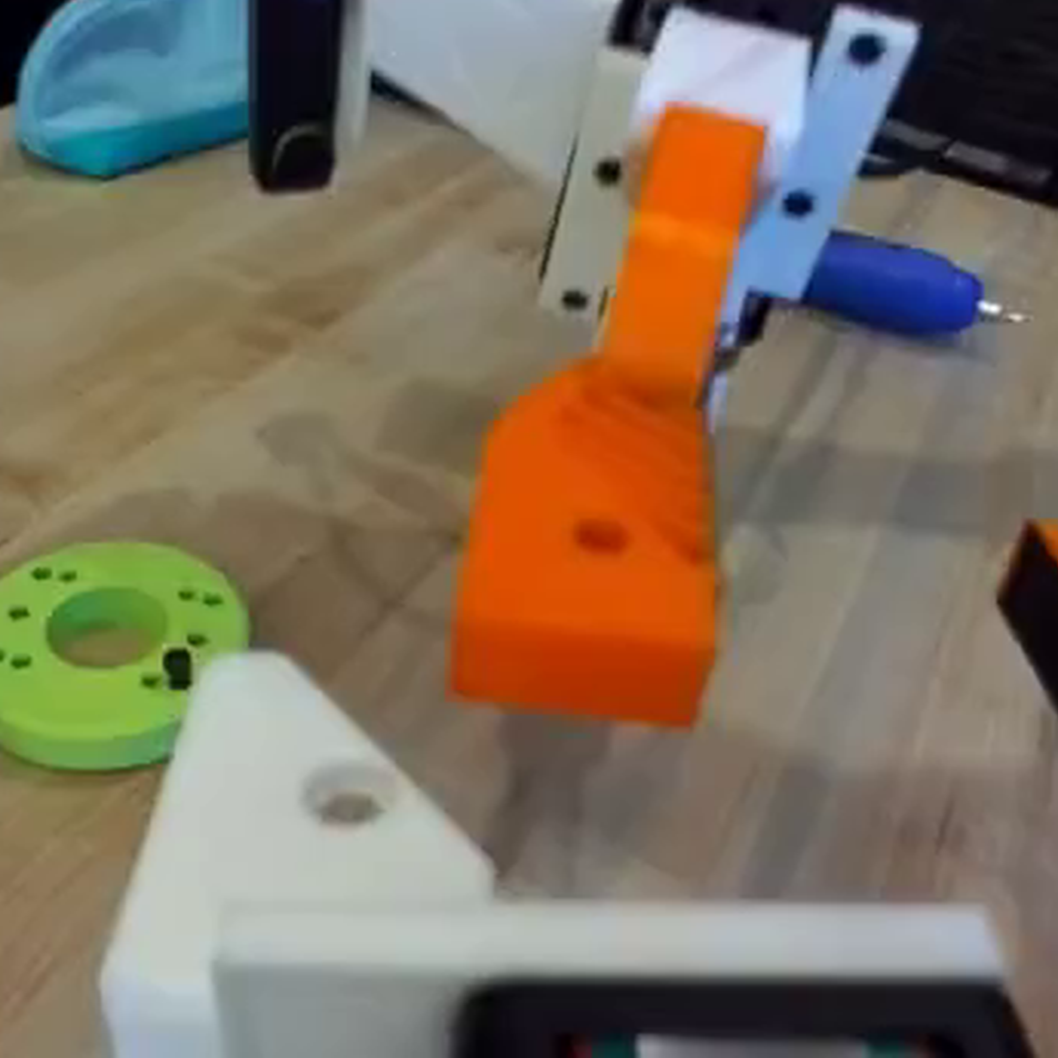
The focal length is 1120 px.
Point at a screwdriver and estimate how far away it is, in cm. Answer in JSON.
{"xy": [893, 286], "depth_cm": 61.3}
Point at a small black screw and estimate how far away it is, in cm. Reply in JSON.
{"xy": [866, 47], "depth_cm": 25.2}
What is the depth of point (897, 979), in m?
0.081
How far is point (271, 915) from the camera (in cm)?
9.1
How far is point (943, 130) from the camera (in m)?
1.629
